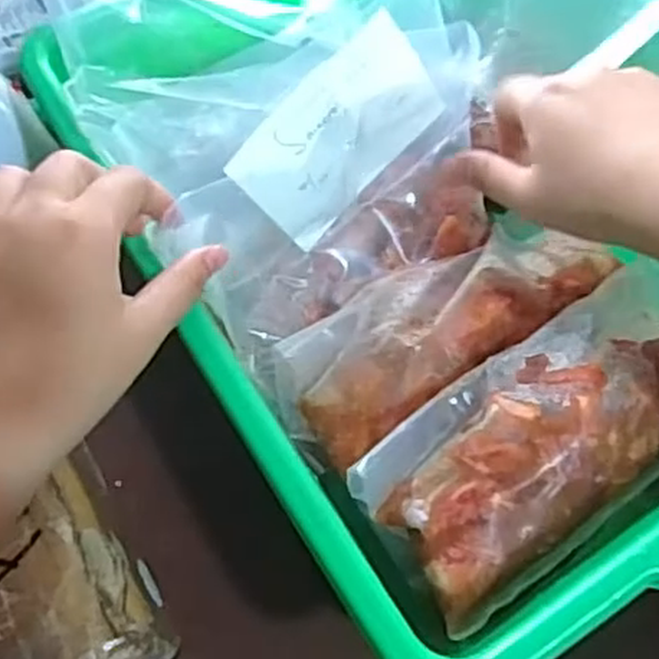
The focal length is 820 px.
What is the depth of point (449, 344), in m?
0.400
